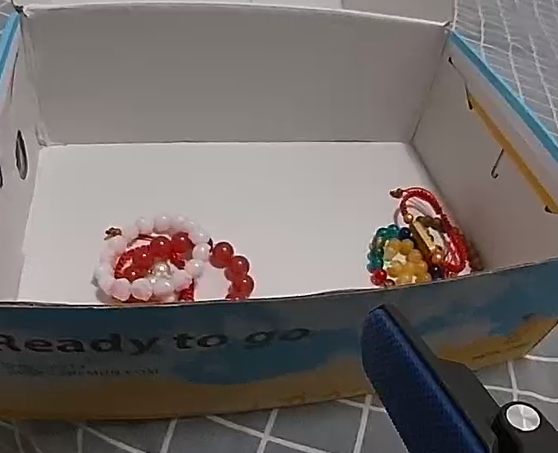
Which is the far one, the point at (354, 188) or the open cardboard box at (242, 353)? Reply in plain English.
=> Probably the point at (354, 188).
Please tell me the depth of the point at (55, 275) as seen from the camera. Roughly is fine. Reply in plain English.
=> Depth: 11 inches.
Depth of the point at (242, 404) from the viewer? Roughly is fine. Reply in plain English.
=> Roughly 10 inches from the viewpoint.
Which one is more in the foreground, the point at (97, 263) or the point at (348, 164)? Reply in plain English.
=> The closer one is the point at (97, 263).
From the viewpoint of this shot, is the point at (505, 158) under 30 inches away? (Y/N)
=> Y
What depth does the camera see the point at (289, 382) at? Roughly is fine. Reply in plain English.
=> I'd estimate 9 inches.
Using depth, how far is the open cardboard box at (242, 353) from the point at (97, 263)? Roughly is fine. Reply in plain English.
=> Straight line: 6 inches.
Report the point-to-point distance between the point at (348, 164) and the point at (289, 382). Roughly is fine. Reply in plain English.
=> Just about 9 inches.
